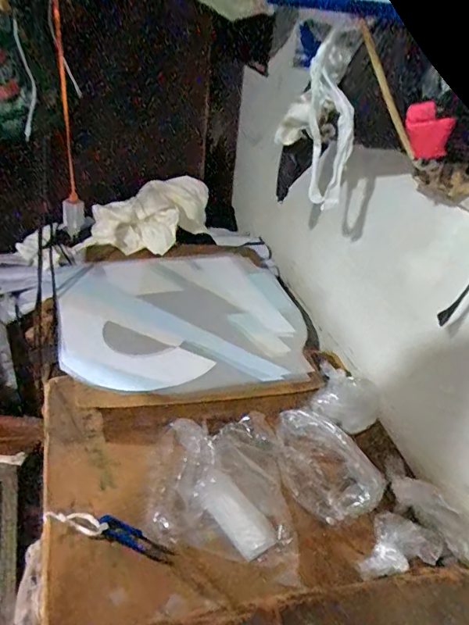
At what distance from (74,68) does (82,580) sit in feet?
2.59

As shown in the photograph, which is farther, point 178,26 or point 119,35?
point 178,26

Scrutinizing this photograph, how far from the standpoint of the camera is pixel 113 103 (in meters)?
1.02

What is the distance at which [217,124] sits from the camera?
1.38 meters

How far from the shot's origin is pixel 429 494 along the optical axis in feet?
2.46

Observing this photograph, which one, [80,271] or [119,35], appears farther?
[80,271]

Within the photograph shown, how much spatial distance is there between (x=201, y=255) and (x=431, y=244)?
0.64 meters

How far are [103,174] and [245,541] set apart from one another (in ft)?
3.17

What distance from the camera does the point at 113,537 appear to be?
67.3cm

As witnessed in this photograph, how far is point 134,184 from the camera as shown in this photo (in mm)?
1353

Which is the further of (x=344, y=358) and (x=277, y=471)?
(x=344, y=358)

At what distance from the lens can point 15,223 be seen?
139.9 centimetres

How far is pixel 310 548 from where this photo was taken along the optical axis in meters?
0.71

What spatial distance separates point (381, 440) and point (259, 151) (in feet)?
2.95

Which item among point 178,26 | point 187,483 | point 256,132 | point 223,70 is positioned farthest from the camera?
point 256,132

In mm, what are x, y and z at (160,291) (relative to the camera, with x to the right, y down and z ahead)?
(-173, -50, 1111)

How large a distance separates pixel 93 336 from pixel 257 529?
19.38 inches

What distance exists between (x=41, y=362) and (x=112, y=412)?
44.5cm

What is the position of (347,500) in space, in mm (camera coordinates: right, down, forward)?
(176, 293, 739)

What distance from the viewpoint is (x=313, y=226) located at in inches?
44.55

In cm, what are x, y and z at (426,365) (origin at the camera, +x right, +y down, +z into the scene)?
(32.1, 8.8, 79.3)

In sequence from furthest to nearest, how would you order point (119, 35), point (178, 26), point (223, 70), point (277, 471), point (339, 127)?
1. point (223, 70)
2. point (178, 26)
3. point (119, 35)
4. point (277, 471)
5. point (339, 127)

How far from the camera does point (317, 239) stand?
3.679 feet
